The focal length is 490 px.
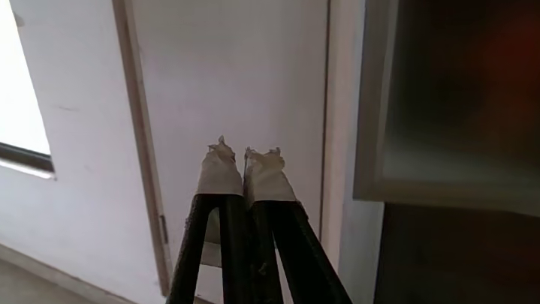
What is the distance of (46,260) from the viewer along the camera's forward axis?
1891 millimetres

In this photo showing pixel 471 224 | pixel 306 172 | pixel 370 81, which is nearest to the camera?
pixel 370 81

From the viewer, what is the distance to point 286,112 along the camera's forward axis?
44.41 inches

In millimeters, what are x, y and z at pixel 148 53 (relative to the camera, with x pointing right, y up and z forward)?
(-312, 250, 1233)

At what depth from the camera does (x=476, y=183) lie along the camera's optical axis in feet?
2.116

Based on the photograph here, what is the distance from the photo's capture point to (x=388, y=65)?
1.907ft

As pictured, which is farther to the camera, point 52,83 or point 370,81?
point 52,83

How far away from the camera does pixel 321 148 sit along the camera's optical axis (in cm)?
112.7

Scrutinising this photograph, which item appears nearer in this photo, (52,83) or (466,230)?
(466,230)

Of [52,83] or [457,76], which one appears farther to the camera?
[52,83]

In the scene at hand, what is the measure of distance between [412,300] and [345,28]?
51.7 cm

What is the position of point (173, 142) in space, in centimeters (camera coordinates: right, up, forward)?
(-26.7, 2.7, 132.2)

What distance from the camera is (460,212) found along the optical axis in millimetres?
803

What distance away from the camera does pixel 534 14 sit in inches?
26.39

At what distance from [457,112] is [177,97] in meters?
0.708

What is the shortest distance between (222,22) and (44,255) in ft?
4.365

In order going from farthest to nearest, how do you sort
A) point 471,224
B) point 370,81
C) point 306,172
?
point 306,172, point 471,224, point 370,81

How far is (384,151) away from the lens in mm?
631

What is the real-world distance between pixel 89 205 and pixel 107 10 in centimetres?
68.6

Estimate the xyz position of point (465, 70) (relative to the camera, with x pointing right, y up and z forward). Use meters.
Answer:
(0.267, 0.112, 0.732)

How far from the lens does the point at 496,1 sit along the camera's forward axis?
682mm

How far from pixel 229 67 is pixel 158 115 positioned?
27.8 centimetres

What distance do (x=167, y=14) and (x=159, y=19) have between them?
2.7cm
